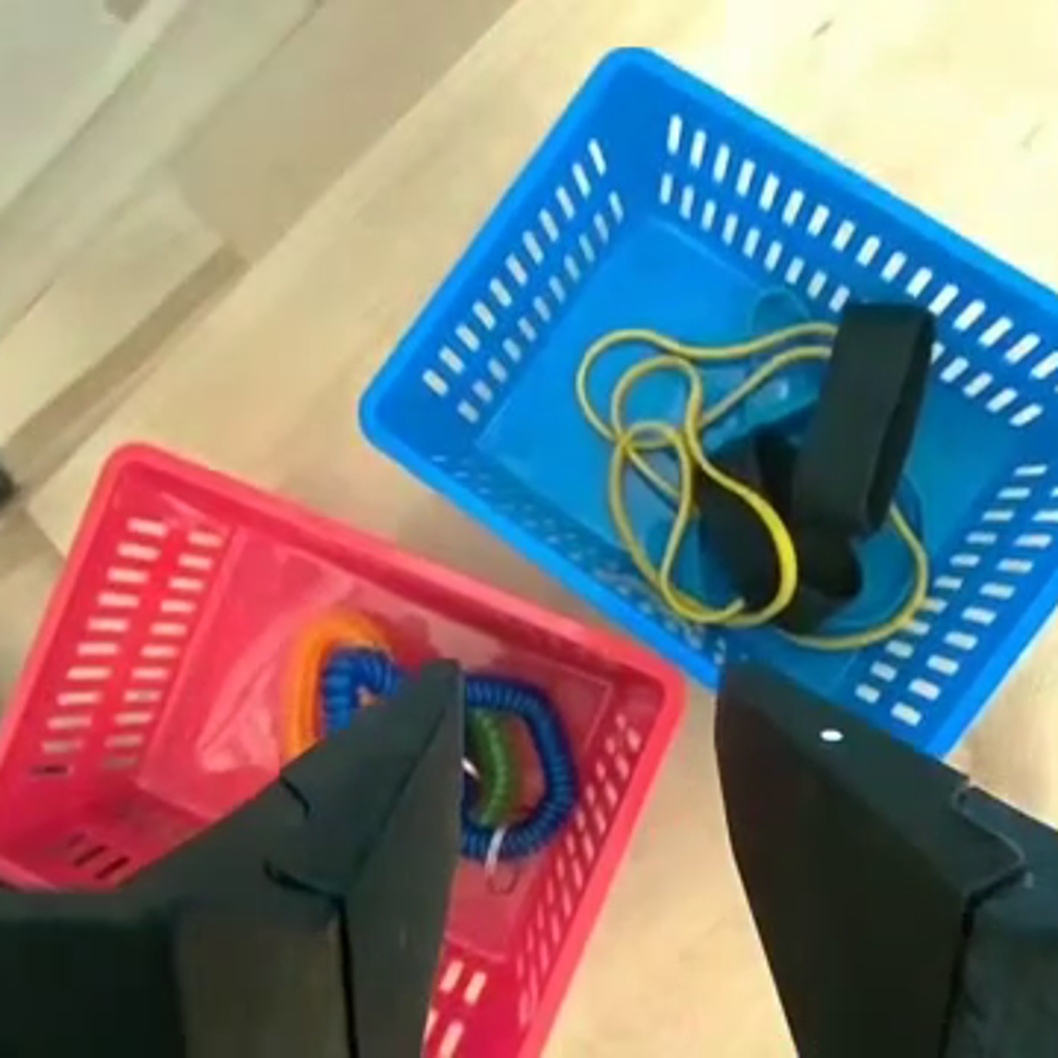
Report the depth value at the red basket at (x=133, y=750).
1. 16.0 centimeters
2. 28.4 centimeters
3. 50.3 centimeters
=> 2
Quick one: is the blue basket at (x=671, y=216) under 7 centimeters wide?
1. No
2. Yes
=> 1
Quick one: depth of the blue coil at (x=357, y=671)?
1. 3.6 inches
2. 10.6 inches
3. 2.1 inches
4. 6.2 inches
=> 2
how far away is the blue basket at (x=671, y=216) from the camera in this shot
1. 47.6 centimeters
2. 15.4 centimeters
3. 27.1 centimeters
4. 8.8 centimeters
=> 3
